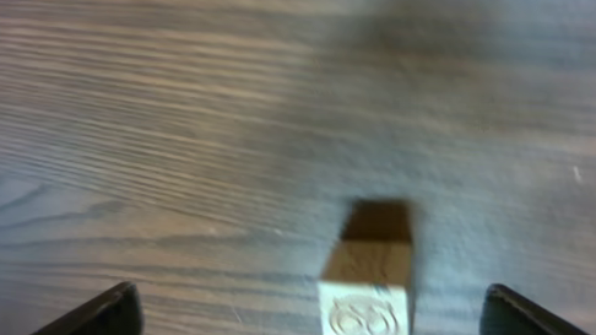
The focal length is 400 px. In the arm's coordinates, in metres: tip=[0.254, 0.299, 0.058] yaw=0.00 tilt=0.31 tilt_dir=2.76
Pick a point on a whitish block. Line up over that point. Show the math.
Whitish block: at (366, 279)
Spot straight below the gripper: (357, 198)
Offset right in the image ~ 0.009 m
Offset up in the image ~ -0.017 m
Image right, in the arm's axes = (cos(yaw), sin(yaw)) = (cos(0.00), sin(0.00)) = (1.000, 0.000)
Image up, in the arm's axes = (-sin(yaw), cos(yaw)) = (0.000, 1.000)
Move = offset right * image right + offset up * image up = 0.009 * (1.000, 0.000) + (-0.017) * (0.000, 1.000) = (0.009, -0.017) m
Target = tip + move = (0.254, 0.299) + (0.009, -0.017) = (0.263, 0.282) m
Distance to move = sqrt(0.009**2 + (-0.017)**2) = 0.019 m
Lined up before the move (within 0.02 m)? 0.019 < 0.02, so yes
